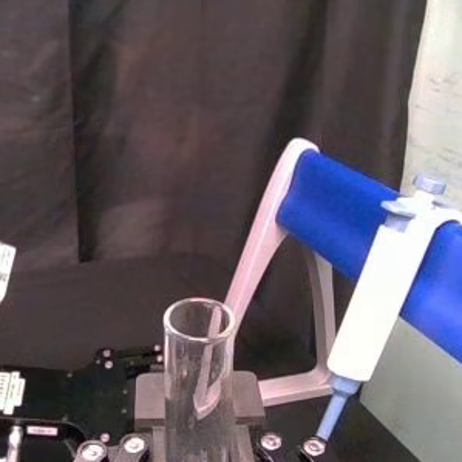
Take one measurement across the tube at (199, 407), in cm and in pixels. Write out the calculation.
Real size ~ 1.5 cm
Endpoints: (166, 407), (232, 407)
Apparent size = 232 - 166 = 66 px
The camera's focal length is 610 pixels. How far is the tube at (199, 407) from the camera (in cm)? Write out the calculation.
Distance = focal length * real size / apparent size = 610 * 1.5 / 66 = 13.9 cm
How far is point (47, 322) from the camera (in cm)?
74.0
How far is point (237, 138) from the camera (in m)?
0.892
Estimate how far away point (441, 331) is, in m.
0.363
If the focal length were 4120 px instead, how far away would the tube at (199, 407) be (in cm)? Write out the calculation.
Distance = focal length * real size / apparent size = 4120 * 1.5 / 66 = 93.6 cm
